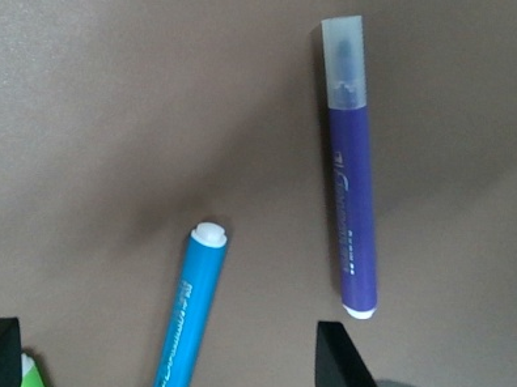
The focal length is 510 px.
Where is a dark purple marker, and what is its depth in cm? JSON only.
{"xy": [350, 179], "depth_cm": 20.8}
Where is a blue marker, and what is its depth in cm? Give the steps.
Position in the image: (185, 343)
Endpoints: (164, 338), (199, 347)
Size in the image = √((199 - 164)² + (347 - 338)²) = 36 px
Actual size ≈ 1.6 cm
Depth = focal length · actual size / size in the image = 510 · 1.6 / 36 = 22.7 cm
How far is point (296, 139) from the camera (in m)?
0.214
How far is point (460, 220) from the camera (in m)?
0.231
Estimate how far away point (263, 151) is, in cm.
21.4
